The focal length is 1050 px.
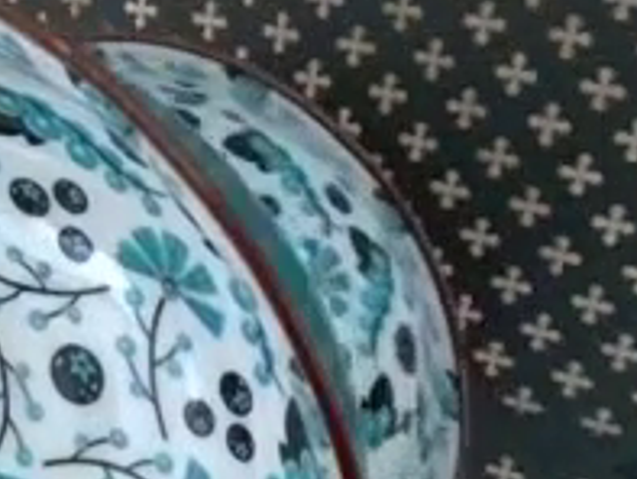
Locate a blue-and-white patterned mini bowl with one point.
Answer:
(331, 215)

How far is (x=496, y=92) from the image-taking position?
0.211 metres

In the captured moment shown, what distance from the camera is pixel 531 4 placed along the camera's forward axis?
20.6cm

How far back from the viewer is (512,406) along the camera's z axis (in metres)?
0.222

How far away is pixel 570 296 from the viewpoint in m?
0.215

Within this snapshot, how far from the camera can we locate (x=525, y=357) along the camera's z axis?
0.220 meters

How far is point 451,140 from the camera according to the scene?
0.216 metres

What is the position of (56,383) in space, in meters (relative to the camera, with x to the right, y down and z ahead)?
(-0.042, 0.023, 0.161)

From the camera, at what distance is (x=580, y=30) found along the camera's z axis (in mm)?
205

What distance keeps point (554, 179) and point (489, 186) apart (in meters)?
0.013

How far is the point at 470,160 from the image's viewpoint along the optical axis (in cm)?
21.6

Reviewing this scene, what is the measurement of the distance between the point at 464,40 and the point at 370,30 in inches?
0.74

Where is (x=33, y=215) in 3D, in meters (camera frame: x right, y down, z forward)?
(-0.043, -0.003, 0.154)
